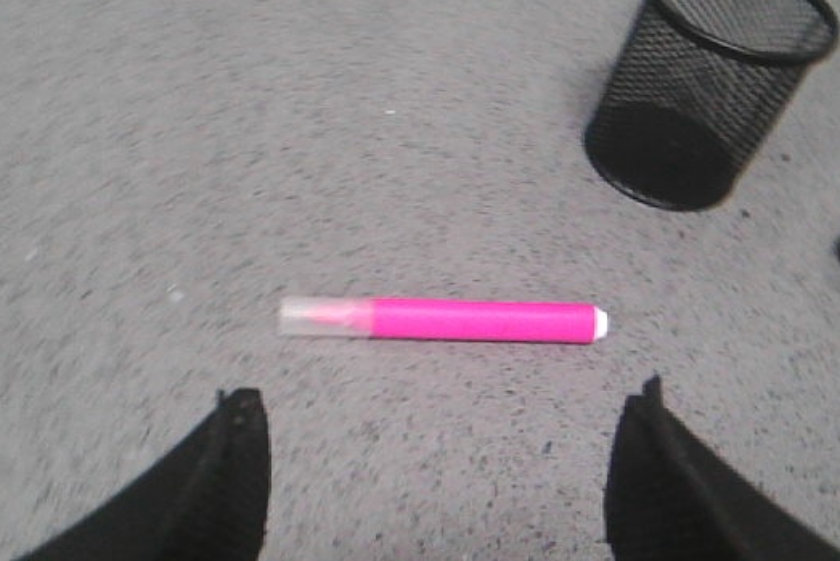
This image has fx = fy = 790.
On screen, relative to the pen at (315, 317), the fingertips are lower.
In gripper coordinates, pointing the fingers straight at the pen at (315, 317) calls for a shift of 4.8 cm left and 7.0 cm down.
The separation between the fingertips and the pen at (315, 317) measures 19.6 cm.
